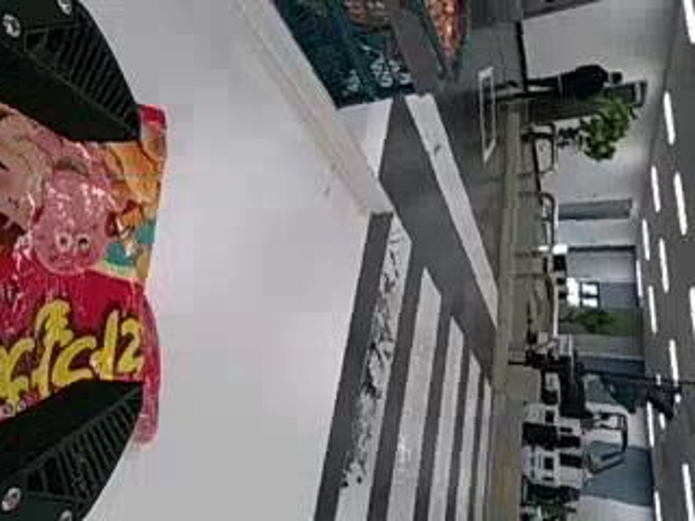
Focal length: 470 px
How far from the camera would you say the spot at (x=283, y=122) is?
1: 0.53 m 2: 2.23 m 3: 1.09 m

1

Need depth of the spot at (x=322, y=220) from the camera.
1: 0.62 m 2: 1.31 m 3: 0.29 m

1

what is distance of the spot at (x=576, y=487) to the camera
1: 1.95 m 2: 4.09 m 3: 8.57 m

3

